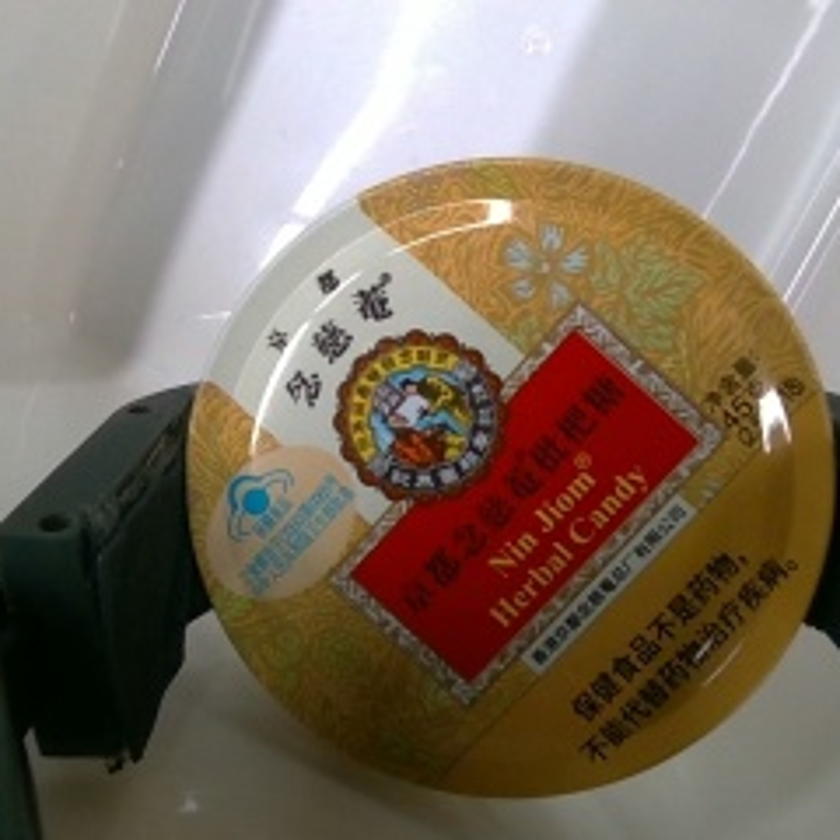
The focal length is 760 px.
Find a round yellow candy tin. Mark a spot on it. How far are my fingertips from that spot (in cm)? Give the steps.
Where the fingertips would meet: pixel (478, 470), depth: about 11.4 cm
Round yellow candy tin: pixel (512, 467), depth: about 7.1 cm
Ahead = object depth - fingertip depth = 7.1 - 11.4 = -4.3 cm
Right of the fingertips: about 0.0 cm
Down from the fingertips: about -0.3 cm
Total distance = sqrt(ahead^2 + right^2 + down^2) = sqrt((-4.3)^2 + 0.0^2 + (-0.3)^2) = 4.3 cm
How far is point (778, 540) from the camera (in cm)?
7.1
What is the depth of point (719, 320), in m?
0.07
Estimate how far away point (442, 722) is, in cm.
7.4
